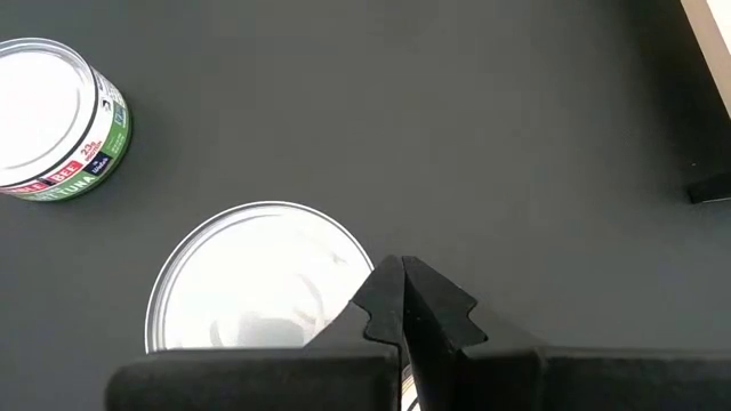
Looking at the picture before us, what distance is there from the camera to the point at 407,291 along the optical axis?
87 mm

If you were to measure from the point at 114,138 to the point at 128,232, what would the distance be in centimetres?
5.3

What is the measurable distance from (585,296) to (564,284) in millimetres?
12

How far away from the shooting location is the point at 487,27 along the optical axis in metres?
0.238

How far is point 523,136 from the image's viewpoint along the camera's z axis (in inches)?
8.58

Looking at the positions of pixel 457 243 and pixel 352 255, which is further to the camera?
pixel 457 243

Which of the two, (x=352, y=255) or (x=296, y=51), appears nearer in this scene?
(x=352, y=255)

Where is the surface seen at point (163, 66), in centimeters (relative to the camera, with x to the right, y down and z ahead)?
(-12.9, -9.1, 23.6)

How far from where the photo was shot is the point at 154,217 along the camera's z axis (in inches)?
8.25

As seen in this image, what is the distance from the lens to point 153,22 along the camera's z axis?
245 mm

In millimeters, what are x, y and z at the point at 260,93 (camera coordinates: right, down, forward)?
(-64, -71, 229)

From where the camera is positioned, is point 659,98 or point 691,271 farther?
point 659,98

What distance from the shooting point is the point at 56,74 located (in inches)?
7.70

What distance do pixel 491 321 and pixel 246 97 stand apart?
208mm

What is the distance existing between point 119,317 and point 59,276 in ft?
0.141

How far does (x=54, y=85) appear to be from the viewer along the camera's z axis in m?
0.194

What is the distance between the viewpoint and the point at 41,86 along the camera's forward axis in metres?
0.194

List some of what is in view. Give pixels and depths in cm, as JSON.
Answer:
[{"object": "pale-topped tin", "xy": [260, 280], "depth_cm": 13.5}]
